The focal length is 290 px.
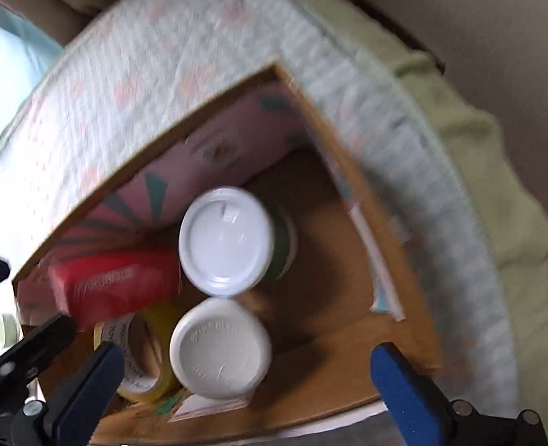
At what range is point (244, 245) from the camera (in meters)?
0.176

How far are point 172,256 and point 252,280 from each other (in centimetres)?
10.4

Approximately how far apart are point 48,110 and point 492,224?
65.2 cm

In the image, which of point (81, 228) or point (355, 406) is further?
point (81, 228)

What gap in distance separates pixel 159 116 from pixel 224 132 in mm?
165

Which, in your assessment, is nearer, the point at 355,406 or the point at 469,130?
the point at 355,406

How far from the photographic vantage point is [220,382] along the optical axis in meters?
0.140

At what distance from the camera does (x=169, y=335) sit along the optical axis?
0.210 meters

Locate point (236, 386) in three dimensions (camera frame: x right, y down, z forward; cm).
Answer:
(-1.9, 8.8, 13.9)

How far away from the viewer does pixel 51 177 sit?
35.0 centimetres

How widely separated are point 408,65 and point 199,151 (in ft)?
0.704

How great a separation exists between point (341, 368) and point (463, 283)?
11.7 cm

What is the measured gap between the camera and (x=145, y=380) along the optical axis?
0.235 meters

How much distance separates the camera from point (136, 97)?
0.306m

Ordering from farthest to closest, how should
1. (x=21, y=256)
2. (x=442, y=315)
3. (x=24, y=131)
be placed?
1. (x=24, y=131)
2. (x=21, y=256)
3. (x=442, y=315)

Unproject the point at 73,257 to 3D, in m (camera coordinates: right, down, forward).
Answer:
(-0.183, 0.027, 0.220)

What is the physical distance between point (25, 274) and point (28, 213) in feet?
0.823

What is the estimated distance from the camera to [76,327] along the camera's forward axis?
0.117m

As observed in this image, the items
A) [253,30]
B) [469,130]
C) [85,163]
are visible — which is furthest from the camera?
[85,163]

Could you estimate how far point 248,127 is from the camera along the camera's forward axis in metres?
0.175

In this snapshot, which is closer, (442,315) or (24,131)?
(442,315)

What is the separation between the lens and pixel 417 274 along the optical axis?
19.0cm

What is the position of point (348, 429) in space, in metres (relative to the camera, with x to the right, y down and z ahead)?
(0.064, 0.160, 0.184)
